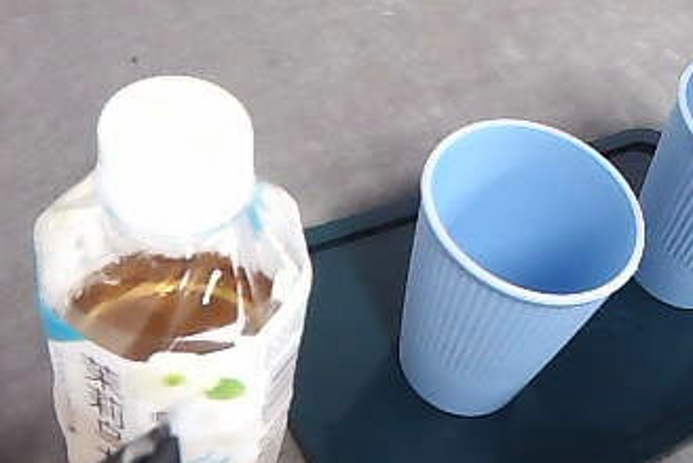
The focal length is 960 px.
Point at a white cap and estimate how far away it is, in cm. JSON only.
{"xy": [176, 134], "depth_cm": 19.7}
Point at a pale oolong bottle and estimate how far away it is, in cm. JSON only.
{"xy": [172, 254], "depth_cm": 20.8}
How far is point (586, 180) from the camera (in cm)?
37.0
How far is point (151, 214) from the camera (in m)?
0.198
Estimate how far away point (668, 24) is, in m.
0.620
